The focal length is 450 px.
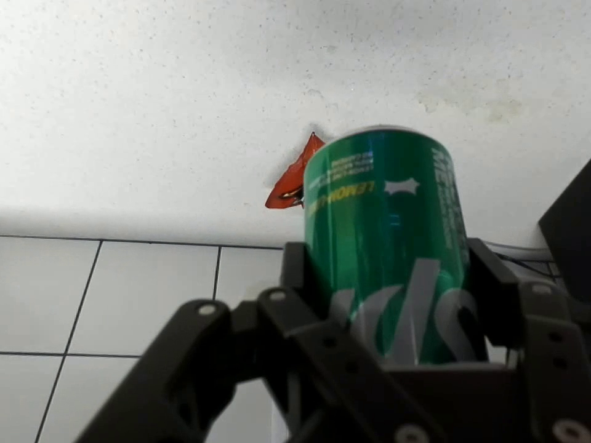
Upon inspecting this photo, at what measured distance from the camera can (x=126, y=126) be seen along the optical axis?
58.2 cm

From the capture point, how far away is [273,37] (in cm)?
48.6

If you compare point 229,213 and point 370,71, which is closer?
point 370,71

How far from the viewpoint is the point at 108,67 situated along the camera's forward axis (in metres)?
0.51

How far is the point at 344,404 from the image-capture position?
77 mm

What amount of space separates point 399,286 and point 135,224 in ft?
2.24

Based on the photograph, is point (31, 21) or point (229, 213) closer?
point (31, 21)

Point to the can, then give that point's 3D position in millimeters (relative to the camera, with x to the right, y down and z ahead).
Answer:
(385, 210), at (28, -4, 140)

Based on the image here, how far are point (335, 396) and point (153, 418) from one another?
0.107 ft

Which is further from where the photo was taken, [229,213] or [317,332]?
[229,213]

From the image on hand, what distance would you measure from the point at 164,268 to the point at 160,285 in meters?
0.03

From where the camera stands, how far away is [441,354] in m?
0.12

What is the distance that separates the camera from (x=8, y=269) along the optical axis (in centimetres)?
73.1

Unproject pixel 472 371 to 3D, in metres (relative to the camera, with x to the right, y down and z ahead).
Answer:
(0.037, 0.032, 0.095)

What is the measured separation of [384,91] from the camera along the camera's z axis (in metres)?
0.54

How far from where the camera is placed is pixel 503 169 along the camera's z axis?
2.122 ft

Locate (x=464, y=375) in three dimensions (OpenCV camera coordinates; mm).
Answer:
(35, 32, 93)

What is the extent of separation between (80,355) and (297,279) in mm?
633
